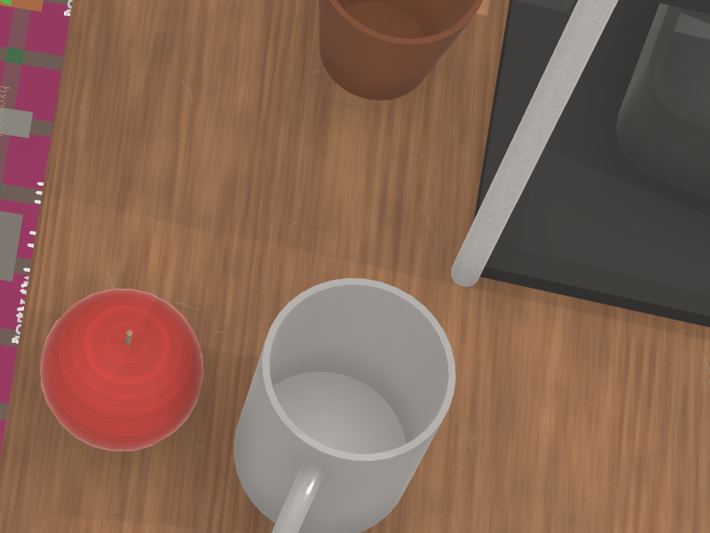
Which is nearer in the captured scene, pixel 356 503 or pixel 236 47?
pixel 356 503

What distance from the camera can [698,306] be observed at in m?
1.210

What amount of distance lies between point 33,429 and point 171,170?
14.4 cm

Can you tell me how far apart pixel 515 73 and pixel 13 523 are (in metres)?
0.327

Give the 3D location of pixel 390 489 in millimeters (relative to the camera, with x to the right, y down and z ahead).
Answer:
(15, 96, 1106)

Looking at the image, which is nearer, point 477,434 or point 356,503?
point 356,503

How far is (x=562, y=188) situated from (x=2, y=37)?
0.779m

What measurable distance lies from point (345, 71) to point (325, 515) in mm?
224

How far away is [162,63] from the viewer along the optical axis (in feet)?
4.037

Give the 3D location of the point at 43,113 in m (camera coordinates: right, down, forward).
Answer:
(-0.227, -0.112, 1.884)

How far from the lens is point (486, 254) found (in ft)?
3.858

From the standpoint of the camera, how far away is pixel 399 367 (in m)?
1.138

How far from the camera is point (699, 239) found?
1.224 m

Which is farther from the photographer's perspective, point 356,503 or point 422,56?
point 422,56

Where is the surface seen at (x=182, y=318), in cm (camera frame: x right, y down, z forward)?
(-7.5, 2.3, 112.5)

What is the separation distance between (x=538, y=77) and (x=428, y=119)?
57 mm

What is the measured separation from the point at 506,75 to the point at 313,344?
186mm

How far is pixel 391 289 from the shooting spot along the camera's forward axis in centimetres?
108.7

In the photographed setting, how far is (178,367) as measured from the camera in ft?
3.631

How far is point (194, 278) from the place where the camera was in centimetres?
118.8

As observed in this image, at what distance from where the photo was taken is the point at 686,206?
4.036ft
